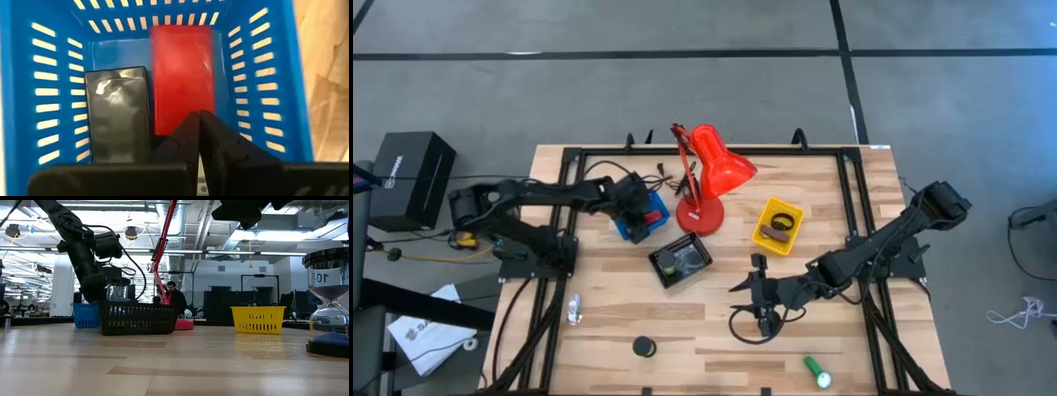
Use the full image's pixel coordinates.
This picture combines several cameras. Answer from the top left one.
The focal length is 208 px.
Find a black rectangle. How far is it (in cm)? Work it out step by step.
Location: (117, 116)
Opposite edges: (89, 118), (148, 113)
Size in the image = sqrt((148 - 89)**2 + (118 - 113)**2) = 59 px
Physical size ~ 3.2 cm
Depth = focal length * physical size / size in the image = 208 * 3.2 / 59 = 11.3 cm
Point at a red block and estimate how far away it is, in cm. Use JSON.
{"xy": [181, 104], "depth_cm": 11.1}
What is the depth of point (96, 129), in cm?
11.1
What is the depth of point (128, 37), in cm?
13.2
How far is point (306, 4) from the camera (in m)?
0.15
